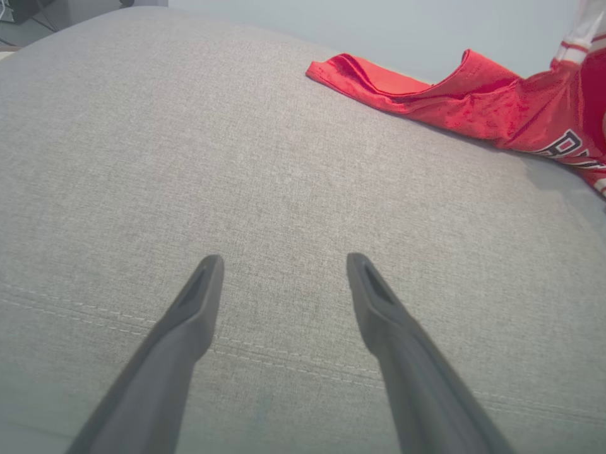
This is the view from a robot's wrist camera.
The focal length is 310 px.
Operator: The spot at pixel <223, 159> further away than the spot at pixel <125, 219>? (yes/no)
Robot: yes
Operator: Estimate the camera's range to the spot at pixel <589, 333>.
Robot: Depth: 21.7 centimeters.
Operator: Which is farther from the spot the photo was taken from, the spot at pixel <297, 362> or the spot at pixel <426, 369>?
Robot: Probably the spot at pixel <297, 362>.
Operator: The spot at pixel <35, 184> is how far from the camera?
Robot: Depth: 17.2 centimeters.
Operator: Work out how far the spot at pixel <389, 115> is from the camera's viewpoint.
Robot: Its depth is about 30.7 centimeters.
